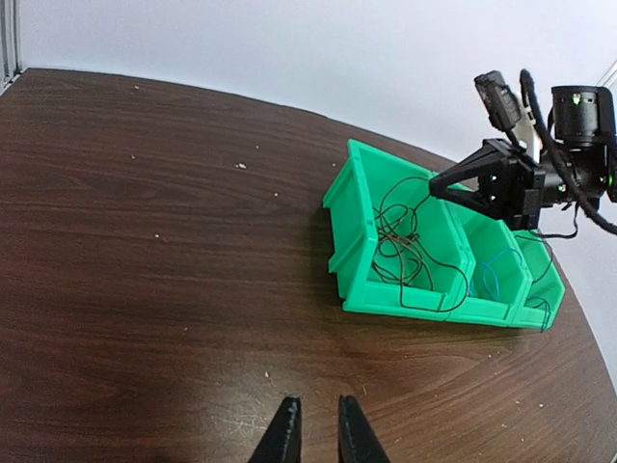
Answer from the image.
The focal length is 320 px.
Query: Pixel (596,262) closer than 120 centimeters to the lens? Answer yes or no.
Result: Yes.
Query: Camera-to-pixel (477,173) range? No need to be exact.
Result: Approx. 28 centimeters.
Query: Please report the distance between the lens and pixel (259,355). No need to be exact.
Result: Approx. 24 centimeters.
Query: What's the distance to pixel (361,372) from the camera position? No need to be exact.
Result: Approx. 27 centimeters.
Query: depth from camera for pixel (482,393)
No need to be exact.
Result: Approx. 31 centimeters.
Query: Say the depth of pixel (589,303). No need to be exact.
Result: Approx. 57 centimeters.
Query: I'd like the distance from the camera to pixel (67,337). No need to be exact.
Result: Approx. 18 centimeters.
